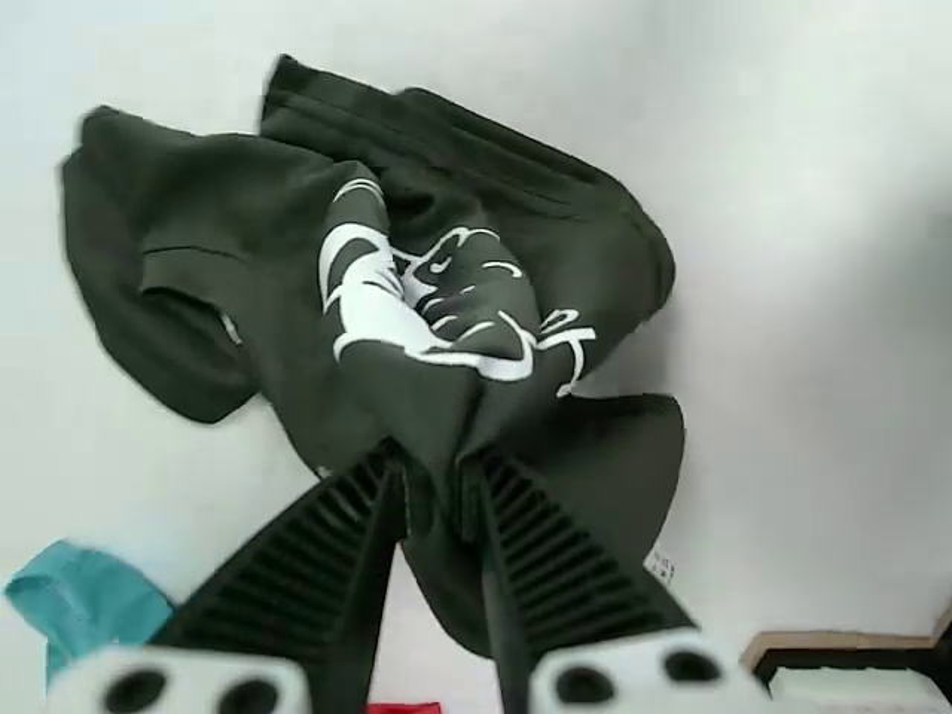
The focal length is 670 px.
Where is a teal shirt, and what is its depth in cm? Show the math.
Position in the image: (82, 594)
Endpoints: (30, 624), (140, 572)
Size in pixels = √((140 - 30)² + (624 - 572)²) = 122 px
Actual size ≈ 5.3 cm
Distance = focal length · actual size / size in pixels = 670 · 5.3 / 122 = 29.1 cm
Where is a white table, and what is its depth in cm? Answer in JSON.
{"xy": [805, 180], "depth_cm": 24.3}
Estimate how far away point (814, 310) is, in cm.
25.0
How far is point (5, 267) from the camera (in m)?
0.296
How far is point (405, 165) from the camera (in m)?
0.234
